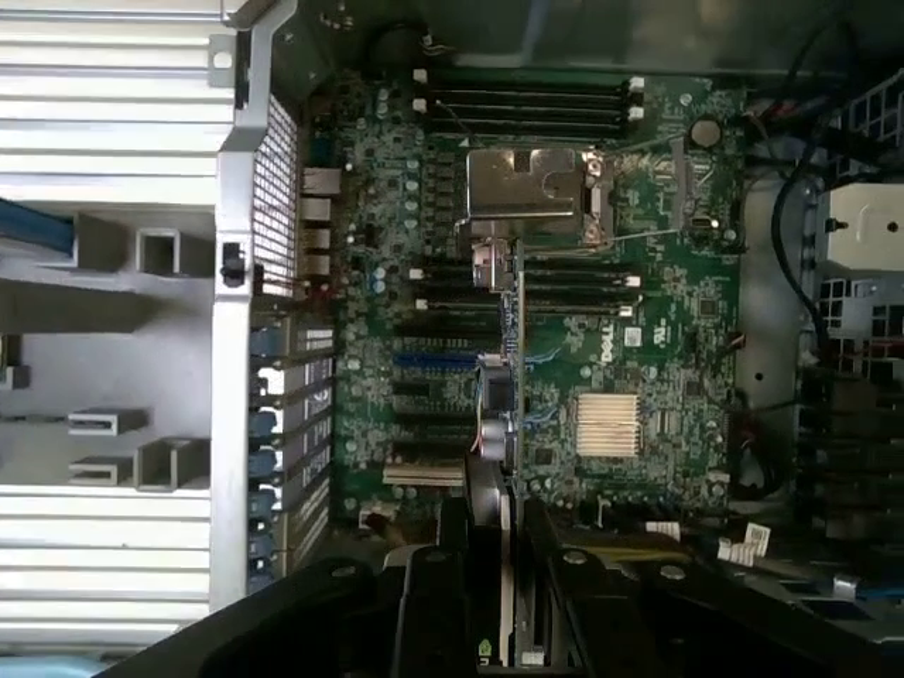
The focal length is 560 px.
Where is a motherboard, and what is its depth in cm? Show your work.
Pixel: (626, 311)
Edge pixels: (329, 298), (737, 282)
Size in pixels = √((737 - 329)² + (298 - 282)²) = 408 px
Physical size ≈ 28.8 cm
Depth = focal length · physical size / size in pixels = 560 · 28.8 / 408 = 39.5 cm
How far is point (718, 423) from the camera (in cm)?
39.3
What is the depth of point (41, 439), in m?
0.41
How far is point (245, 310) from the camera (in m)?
0.24
